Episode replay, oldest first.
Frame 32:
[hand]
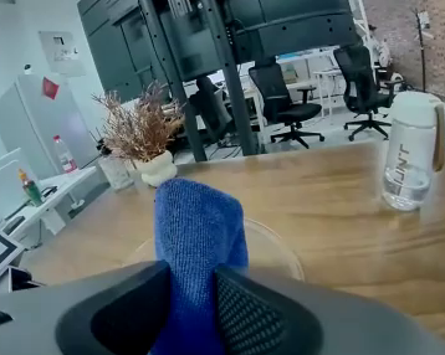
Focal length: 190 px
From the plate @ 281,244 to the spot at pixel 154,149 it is 37.0cm.
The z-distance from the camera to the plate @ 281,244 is 25.3cm.
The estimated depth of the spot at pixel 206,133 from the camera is 199.1cm.
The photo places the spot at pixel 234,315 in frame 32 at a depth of 8.2cm.
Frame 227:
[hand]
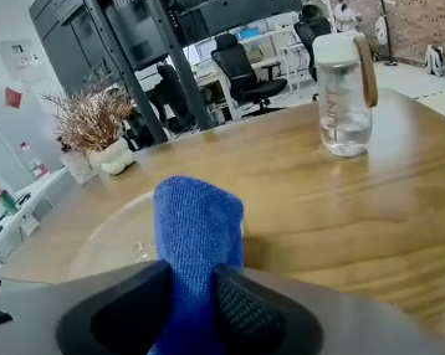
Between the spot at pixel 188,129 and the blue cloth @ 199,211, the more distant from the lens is the spot at pixel 188,129.
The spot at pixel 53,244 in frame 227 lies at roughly 30.3cm from the camera.
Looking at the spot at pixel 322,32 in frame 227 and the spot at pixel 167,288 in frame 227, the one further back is the spot at pixel 322,32 in frame 227.
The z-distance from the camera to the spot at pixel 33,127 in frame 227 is 102.6cm.
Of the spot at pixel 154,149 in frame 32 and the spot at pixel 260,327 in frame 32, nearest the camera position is the spot at pixel 260,327 in frame 32.
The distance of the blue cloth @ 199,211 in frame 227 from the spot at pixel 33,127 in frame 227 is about 178.9cm.
